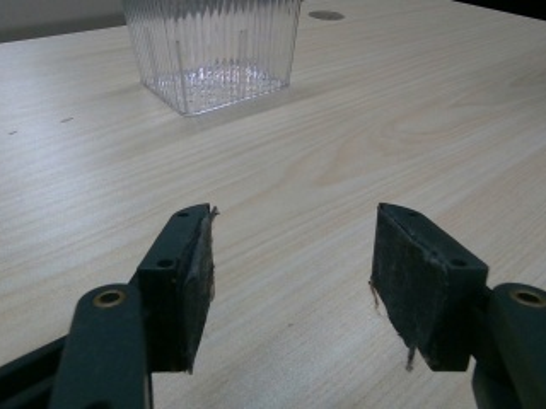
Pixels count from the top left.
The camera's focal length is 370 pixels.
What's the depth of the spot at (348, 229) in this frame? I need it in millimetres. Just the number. 184
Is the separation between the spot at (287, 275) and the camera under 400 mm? yes
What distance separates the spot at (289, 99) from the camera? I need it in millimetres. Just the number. 290
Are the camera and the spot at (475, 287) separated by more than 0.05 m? yes
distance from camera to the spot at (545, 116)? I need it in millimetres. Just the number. 290
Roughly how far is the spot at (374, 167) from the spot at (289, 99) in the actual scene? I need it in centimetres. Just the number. 10.1
